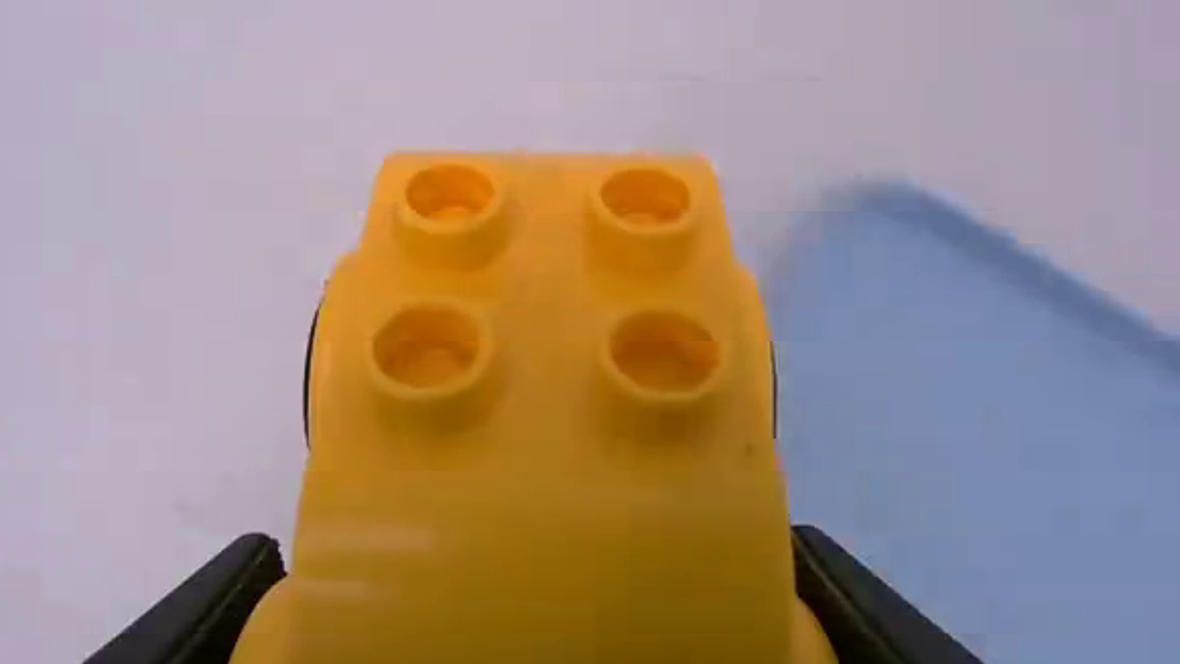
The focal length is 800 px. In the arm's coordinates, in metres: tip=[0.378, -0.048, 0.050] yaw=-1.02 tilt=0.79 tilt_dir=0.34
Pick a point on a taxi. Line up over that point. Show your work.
Taxi: pixel (541, 461)
Where the gripper would land: (538, 577)
Offset right in the picture ~ -0.007 m
Offset up in the picture ~ 0.010 m
Picture right, in the arm's axes = (cos(yaw), sin(yaw)) = (cos(-1.02), sin(-1.02)) = (0.523, -0.852)
Picture up, in the arm's axes = (-sin(yaw), cos(yaw)) = (0.852, 0.523)
Move = offset right * picture right + offset up * picture up = -0.007 * (0.523, -0.852) + 0.010 * (0.852, 0.523) = (0.005, 0.011) m
New position = tip + move = (0.378, -0.048) + (0.005, 0.011) = (0.383, -0.037) m
Distance to move = sqrt(0.005**2 + 0.011**2) = 0.012 m
Lined up to begin with (within 0.02 m)? 0.012 < 0.02, so yes
